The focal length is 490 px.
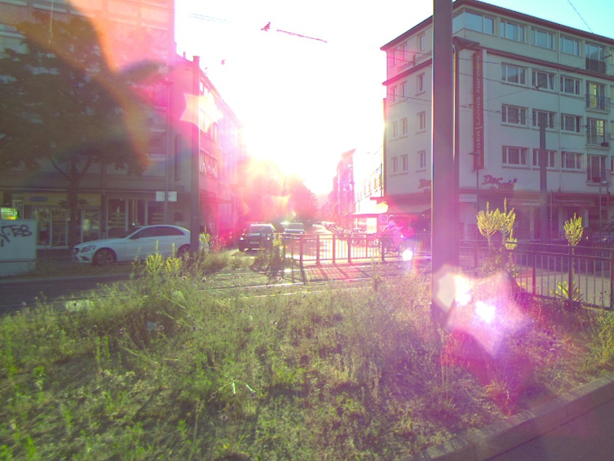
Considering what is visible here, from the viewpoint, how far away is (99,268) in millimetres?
14033

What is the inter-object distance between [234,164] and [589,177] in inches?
1437

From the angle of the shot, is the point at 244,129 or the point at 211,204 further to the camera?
the point at 244,129

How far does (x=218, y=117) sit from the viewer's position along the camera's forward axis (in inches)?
1884

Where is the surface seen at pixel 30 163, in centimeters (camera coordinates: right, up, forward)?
(-1259, 304, 2460)

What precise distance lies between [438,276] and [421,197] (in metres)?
29.6

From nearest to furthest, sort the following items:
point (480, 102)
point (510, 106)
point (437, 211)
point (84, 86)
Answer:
point (437, 211), point (84, 86), point (480, 102), point (510, 106)

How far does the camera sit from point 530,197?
1193 inches

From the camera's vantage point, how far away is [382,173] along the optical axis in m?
41.4

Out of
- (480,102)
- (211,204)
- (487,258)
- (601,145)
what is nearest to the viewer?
(487,258)

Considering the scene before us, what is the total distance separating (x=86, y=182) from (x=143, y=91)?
730 cm

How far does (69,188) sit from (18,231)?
11.9m

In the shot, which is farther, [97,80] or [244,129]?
[244,129]

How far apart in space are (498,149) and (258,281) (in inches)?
1051

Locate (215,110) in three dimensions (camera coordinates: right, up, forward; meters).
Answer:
(-8.10, 10.51, 45.65)

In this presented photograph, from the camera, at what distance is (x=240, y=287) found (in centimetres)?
880

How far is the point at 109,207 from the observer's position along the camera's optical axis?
35461mm

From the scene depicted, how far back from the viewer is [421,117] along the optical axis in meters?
36.1

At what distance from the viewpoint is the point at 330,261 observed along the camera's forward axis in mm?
15877

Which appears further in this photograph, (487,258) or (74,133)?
(74,133)

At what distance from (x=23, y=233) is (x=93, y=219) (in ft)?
54.7

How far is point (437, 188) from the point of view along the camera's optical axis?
5.49m

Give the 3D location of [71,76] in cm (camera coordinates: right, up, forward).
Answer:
(-1129, 722, 2549)
